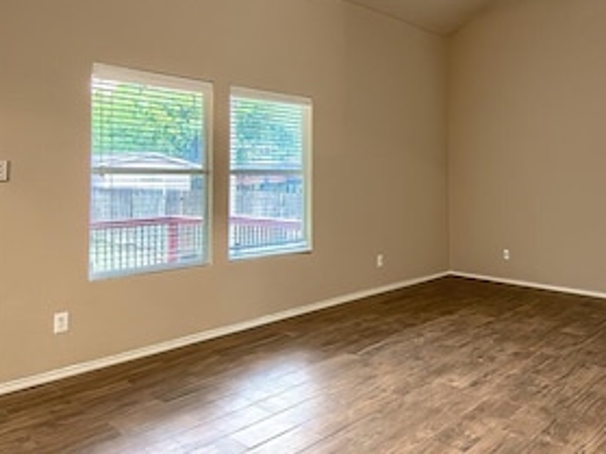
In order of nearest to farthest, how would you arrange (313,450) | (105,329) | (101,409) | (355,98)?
(313,450)
(101,409)
(105,329)
(355,98)

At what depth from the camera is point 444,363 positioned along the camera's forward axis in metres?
3.74

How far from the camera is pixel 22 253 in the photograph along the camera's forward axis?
3.78 meters

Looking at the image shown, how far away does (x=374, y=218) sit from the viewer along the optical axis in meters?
5.75

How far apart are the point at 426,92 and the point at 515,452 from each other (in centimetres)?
448

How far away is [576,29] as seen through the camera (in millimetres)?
4985

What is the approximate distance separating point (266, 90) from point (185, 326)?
1.98 m

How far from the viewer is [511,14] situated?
18.3 feet

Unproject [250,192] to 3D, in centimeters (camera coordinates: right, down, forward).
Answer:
(-38, -33, 484)

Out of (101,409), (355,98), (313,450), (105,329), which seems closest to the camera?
(313,450)

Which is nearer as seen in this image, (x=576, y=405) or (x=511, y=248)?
(x=576, y=405)

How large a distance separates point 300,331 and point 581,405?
2316mm

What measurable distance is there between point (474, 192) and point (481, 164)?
0.35m

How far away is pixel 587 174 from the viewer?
510cm

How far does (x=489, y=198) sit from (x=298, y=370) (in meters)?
3.39

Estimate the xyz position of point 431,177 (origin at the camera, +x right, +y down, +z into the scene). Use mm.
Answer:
(1567, -606, 6297)

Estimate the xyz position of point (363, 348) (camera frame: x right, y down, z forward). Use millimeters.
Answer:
(501, 874, 4160)

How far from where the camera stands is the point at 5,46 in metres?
3.59

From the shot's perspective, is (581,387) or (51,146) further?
(51,146)

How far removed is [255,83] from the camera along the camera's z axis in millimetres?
4638

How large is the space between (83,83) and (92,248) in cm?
108

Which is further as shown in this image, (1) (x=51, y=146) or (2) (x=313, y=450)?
(1) (x=51, y=146)

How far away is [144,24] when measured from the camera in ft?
13.2
